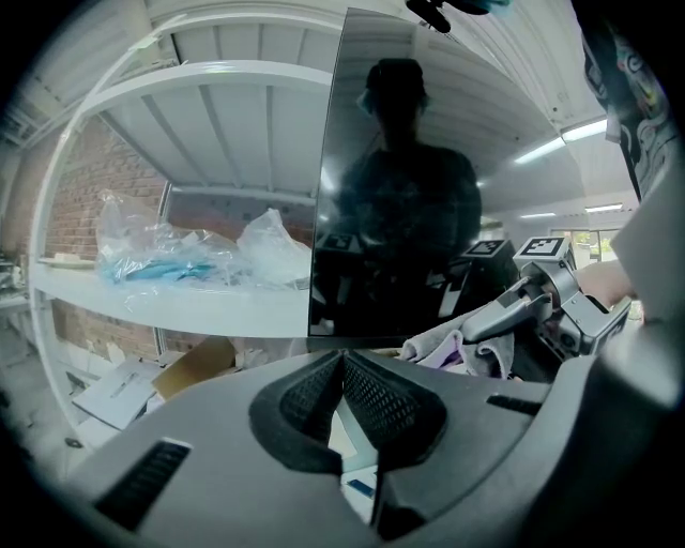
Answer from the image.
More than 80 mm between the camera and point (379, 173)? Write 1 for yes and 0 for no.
1

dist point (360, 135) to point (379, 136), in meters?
Approximately 0.024 m.

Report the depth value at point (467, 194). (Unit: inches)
Approximately 5.8 in.

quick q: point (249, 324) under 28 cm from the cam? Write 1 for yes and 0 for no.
1

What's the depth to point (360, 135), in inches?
Approximately 5.3 in.

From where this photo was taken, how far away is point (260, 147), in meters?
Approximately 0.414 m.

